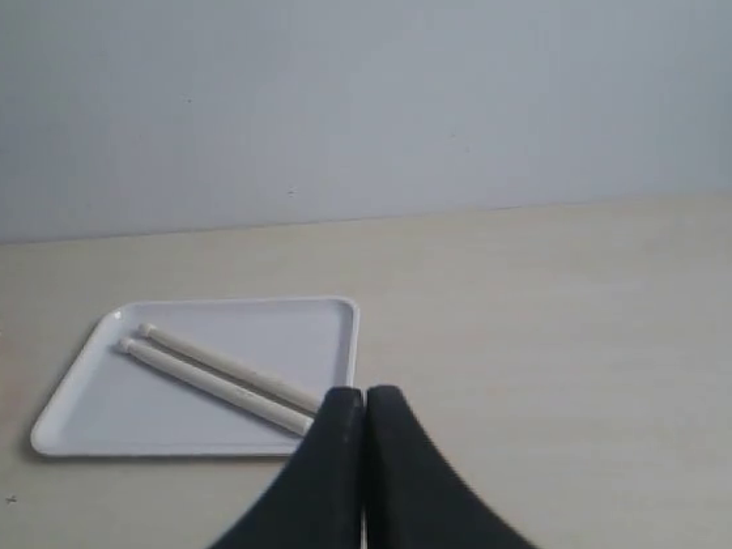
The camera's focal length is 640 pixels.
> Let me know the depth of the drumsticks at [217, 373].
Options: 23 inches | 7 inches | 12 inches | 4 inches
23 inches
> Checking: how far is the spot at [199, 433] from my camera right now?
Options: 135 inches | 38 inches | 72 inches | 20 inches
20 inches
> depth from camera for the tray at [85, 424]
Options: 3 inches | 11 inches | 5 inches | 21 inches
21 inches
> I need to know which of the spot at [276, 407] and the spot at [417, 80] is farther from the camera.
Options: the spot at [276, 407] | the spot at [417, 80]
the spot at [417, 80]
> Which object, the spot at [709, 268] or the spot at [110, 544], has more distance to the camera?
Options: the spot at [110, 544] | the spot at [709, 268]
the spot at [709, 268]
> Distance between the spot at [154, 468] and the tray at [85, 424] please
Options: 3 inches | 5 inches
3 inches
